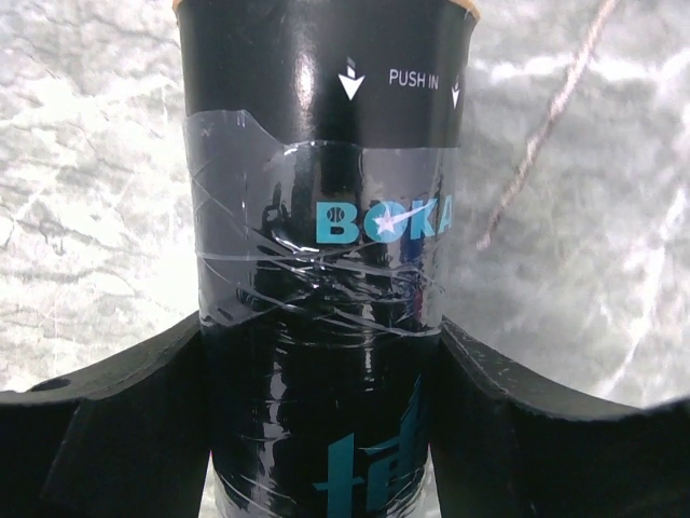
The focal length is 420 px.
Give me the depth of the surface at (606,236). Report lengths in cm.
14.4 centimeters
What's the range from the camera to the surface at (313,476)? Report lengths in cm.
9.2 centimeters
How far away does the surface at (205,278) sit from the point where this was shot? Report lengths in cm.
9.2 centimeters
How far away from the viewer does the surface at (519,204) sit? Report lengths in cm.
14.2 centimeters
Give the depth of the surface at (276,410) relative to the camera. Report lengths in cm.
8.8 centimeters
